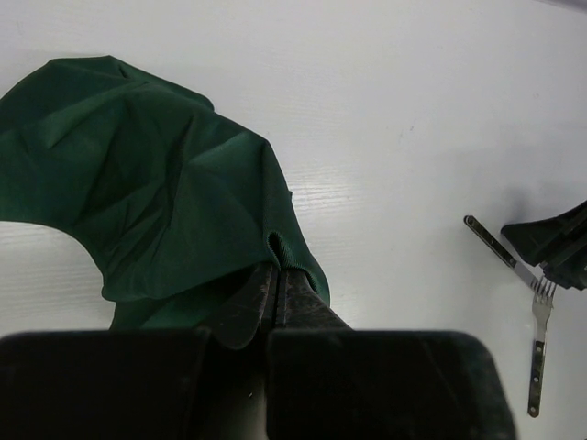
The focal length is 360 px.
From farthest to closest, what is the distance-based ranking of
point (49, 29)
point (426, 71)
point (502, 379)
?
point (502, 379) > point (426, 71) > point (49, 29)

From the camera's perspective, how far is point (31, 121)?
0.26 meters

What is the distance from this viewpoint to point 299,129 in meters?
0.37

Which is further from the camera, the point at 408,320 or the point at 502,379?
the point at 502,379

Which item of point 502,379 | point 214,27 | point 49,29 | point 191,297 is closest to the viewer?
point 191,297

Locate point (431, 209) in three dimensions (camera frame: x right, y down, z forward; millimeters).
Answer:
(169, -20, 447)

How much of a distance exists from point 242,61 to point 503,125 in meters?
0.37

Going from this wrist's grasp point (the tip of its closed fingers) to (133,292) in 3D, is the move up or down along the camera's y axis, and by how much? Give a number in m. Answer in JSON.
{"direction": "down", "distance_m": 0.036}

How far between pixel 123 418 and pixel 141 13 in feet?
1.19

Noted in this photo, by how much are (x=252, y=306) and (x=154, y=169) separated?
0.770ft

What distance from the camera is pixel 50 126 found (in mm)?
266

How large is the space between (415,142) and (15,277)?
421 mm

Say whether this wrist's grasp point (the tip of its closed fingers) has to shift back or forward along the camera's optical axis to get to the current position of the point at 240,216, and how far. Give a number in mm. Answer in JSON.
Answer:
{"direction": "forward", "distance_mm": 59}

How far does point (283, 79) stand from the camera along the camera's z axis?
36.2cm

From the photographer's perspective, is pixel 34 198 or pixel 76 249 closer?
pixel 34 198

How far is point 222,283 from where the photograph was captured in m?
0.20

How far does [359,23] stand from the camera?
0.39 m

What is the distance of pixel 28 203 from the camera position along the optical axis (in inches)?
10.83

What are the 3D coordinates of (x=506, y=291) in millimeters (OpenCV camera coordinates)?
(302, 96, 510)

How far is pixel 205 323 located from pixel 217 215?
0.488 feet

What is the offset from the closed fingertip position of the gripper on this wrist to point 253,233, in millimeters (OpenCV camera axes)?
(-17, -12, 40)

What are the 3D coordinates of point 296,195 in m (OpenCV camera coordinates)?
(0.001, -0.031, 0.374)

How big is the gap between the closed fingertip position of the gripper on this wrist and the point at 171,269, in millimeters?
126

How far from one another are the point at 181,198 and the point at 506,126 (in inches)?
17.98

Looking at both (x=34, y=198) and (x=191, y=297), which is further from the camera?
(x=34, y=198)

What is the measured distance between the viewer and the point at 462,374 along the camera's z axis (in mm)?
31

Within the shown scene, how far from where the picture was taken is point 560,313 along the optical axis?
56.2 centimetres
